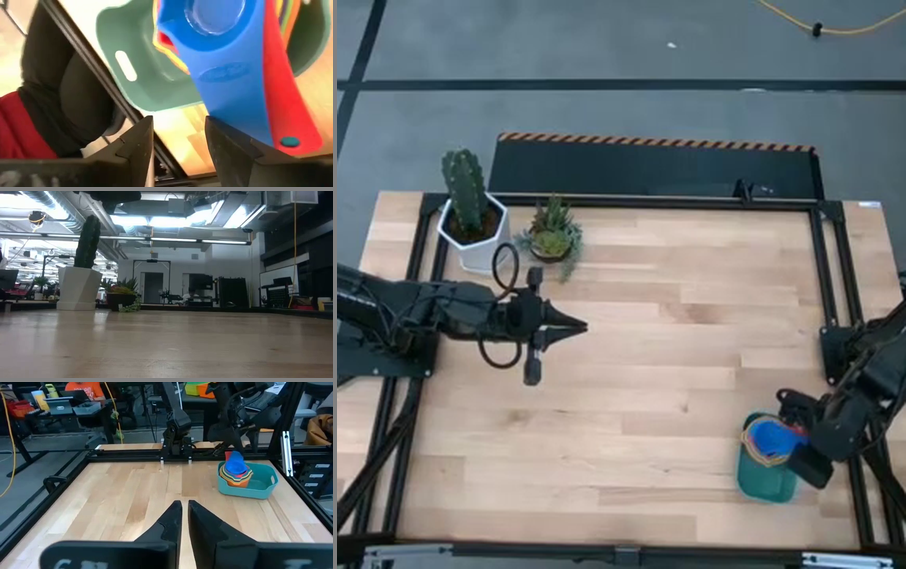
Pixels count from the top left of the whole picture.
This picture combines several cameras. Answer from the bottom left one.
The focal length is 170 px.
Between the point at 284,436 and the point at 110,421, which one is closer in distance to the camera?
the point at 284,436

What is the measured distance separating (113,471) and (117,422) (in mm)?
2282

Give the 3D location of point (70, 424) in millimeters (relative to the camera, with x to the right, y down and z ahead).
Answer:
(-2019, -1087, 3459)

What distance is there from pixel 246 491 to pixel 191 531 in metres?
0.406

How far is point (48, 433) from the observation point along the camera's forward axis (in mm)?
3527

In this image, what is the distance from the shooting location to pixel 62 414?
1.765 m

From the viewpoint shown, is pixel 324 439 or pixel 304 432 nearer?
pixel 324 439

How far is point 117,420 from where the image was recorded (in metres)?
2.636

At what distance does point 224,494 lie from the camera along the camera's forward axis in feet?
1.601

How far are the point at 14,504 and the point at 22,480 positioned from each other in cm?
53.8

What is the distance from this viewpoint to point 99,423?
7.973 ft

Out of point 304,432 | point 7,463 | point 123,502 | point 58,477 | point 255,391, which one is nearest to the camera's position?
point 255,391

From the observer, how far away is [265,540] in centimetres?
36.1

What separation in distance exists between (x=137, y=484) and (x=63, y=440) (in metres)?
3.444

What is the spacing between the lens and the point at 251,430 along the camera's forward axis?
424 mm

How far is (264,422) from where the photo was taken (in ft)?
1.294

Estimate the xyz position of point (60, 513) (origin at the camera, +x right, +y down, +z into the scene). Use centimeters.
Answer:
(-29.9, 10.1, 46.7)
